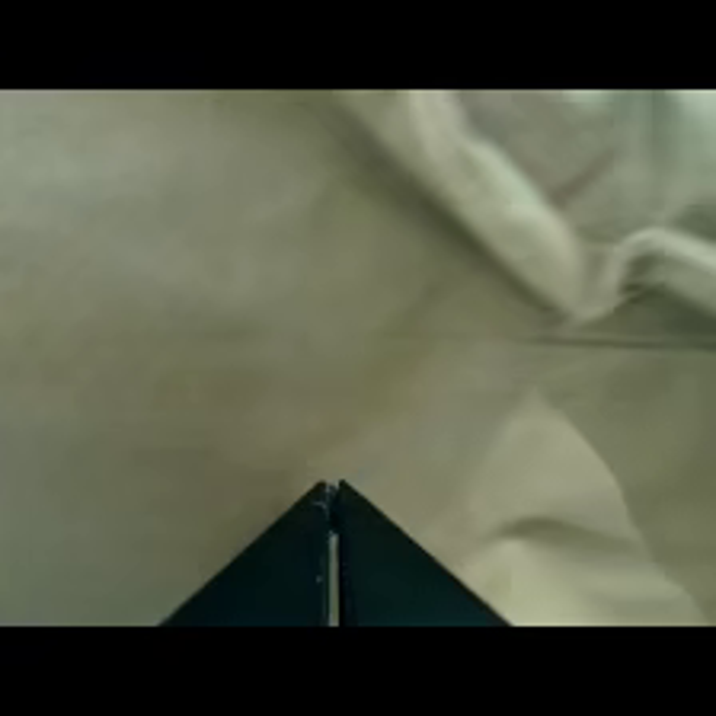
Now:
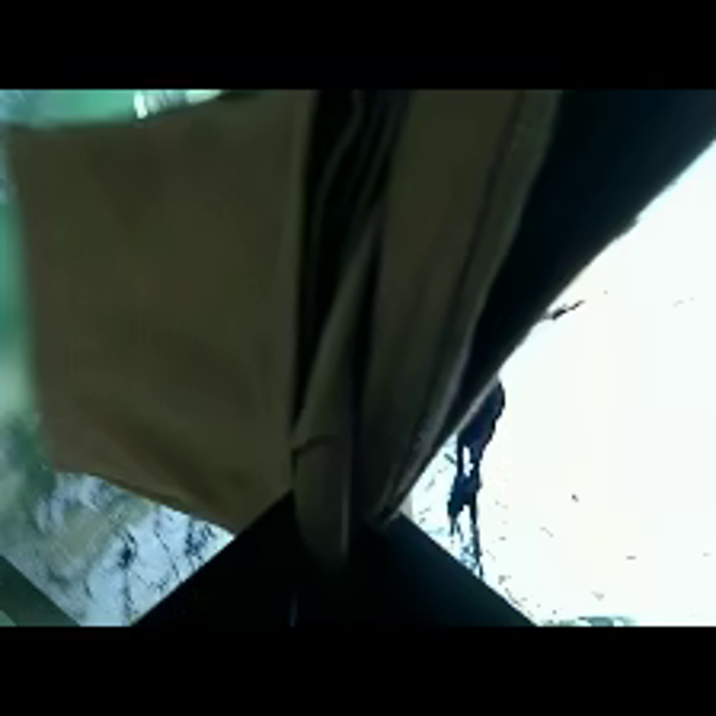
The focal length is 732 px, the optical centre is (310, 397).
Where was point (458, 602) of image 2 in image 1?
on the gripper
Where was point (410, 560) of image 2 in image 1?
on the gripper
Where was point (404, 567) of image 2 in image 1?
on the gripper
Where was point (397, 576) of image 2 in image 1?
on the gripper
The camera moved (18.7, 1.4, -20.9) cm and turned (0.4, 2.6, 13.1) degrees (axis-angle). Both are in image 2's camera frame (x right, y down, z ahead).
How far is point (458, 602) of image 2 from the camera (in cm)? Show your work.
In image 1: it moves with the camera, so can't triangulate
Depth ~ 10.9 cm
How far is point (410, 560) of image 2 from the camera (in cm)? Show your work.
In image 1: it moves with the camera, so can't triangulate
Depth ~ 12.3 cm
